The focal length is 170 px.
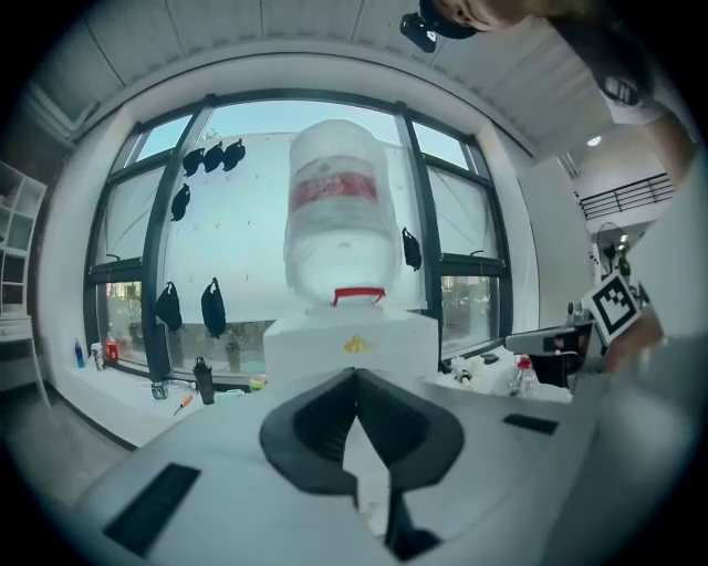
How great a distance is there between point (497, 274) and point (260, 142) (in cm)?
212.2

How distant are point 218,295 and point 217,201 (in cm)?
56.6

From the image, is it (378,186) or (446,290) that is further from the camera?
(446,290)

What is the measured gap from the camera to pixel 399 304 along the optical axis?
986 millimetres

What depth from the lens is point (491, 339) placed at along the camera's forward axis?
1.205 m

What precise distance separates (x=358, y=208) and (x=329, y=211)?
5.7cm

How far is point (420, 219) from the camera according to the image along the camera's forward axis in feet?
3.347

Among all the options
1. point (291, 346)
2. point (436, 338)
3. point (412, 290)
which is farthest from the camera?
point (412, 290)

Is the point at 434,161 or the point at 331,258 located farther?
the point at 434,161

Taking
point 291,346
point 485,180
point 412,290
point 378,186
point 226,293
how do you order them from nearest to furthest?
point 291,346
point 378,186
point 226,293
point 412,290
point 485,180

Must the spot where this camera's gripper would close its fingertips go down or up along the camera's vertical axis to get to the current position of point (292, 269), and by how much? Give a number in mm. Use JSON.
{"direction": "up", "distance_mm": 84}

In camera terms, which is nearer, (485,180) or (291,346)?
(291,346)

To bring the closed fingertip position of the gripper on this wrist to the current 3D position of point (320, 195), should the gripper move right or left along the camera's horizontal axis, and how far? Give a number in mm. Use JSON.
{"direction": "left", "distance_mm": 68}

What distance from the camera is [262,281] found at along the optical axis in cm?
82.7

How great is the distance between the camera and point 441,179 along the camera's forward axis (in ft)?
3.556

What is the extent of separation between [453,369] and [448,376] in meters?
0.057

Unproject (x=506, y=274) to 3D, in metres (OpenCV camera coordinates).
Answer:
(1.394, -0.095, 1.198)

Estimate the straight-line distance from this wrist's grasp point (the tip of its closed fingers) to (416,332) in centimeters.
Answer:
18.9

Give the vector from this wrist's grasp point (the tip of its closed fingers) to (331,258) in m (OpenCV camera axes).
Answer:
(-0.044, -0.100, 0.175)

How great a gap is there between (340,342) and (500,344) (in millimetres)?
1687

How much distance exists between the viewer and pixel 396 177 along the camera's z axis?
3.415 ft

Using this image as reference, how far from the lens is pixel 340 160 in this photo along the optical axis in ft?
0.953

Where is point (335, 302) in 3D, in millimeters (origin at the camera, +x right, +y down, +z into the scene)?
(-31, 32, 308)

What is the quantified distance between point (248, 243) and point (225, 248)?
14.1 cm

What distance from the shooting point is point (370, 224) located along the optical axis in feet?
1.015

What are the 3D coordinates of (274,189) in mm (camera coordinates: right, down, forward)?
(-458, -568, 859)

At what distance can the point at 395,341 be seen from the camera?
25.8 cm
